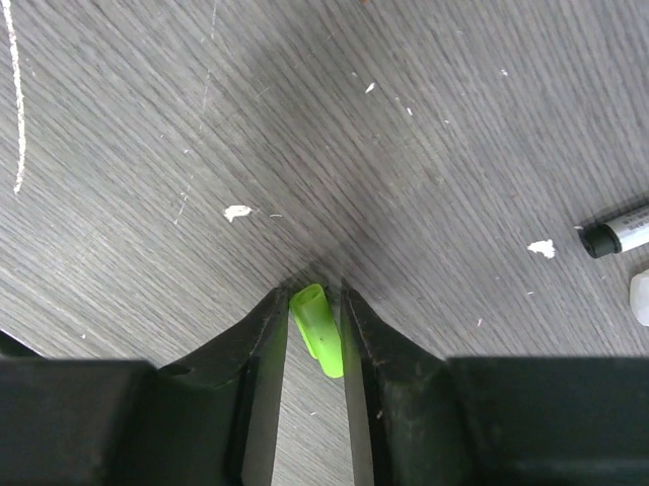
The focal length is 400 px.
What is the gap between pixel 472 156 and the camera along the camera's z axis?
0.398ft

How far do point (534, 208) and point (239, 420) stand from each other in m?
0.114

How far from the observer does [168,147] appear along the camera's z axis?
0.397ft

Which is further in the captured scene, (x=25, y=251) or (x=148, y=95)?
(x=25, y=251)

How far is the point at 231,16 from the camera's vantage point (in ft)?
0.336

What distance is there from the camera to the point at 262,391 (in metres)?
0.087

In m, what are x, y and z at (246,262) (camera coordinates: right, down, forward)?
(-0.026, 0.005, 0.143)

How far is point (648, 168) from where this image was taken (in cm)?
12.3

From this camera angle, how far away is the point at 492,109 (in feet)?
0.374

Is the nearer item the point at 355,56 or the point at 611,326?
the point at 355,56

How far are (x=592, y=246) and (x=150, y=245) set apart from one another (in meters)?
0.149

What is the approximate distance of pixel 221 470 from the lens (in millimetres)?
64

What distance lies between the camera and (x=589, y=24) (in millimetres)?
102

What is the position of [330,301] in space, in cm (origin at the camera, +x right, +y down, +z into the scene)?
(0.4, 2.0, 15.2)

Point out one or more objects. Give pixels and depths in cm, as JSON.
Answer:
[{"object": "small bright green plastic cap", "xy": [317, 329], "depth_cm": 14.6}, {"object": "black-ended pen", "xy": [617, 233], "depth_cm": 12.5}]

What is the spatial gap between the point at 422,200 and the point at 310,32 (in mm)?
60

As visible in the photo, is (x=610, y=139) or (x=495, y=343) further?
(x=495, y=343)
